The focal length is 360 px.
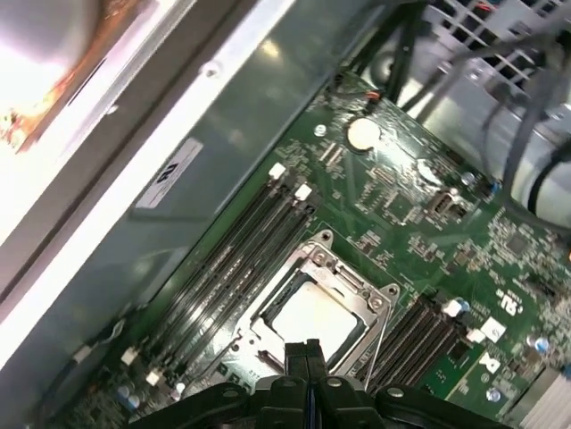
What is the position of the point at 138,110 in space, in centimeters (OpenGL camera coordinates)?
(-3.4, 2.6, -8.4)

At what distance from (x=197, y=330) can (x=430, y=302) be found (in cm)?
14.9

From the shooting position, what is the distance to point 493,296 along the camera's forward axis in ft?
0.747

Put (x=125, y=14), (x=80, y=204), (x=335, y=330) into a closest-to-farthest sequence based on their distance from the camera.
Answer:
(x=80, y=204) < (x=335, y=330) < (x=125, y=14)

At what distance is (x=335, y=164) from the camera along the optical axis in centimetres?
23.2

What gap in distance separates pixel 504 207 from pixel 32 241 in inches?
9.83

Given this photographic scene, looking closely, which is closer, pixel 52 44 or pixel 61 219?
pixel 61 219

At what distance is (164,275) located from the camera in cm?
22.4

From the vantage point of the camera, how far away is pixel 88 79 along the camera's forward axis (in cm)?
25.9

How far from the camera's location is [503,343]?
0.227 m

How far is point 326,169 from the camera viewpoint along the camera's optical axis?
0.762 feet

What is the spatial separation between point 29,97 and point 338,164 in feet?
0.738

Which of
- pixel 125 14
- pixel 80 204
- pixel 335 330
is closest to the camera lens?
pixel 80 204

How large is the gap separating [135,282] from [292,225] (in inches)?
3.88

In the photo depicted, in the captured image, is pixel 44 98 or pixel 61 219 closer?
pixel 61 219

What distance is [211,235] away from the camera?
23.4 centimetres

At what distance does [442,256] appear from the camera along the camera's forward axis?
0.229 metres

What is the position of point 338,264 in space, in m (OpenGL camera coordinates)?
(0.035, -0.029, -0.226)

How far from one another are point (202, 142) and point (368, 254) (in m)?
0.141

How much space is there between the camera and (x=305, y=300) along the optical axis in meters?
0.223

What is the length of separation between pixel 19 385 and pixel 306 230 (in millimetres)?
164

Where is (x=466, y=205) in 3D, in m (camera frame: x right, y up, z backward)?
(0.119, 0.009, -0.229)
